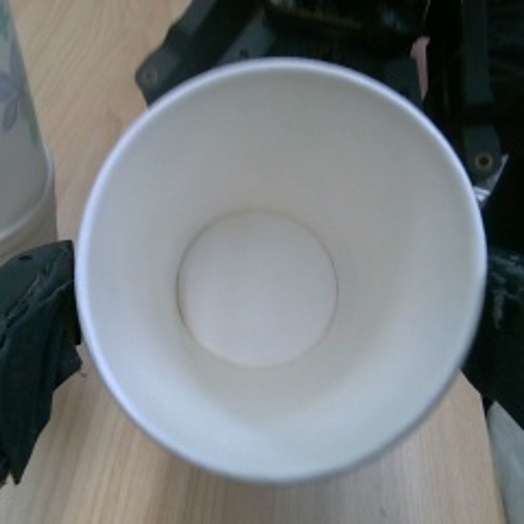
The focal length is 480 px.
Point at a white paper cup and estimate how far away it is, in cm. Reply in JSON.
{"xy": [282, 269], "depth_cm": 11.4}
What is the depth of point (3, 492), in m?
0.19
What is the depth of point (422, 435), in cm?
24.2
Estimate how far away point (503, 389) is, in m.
0.08
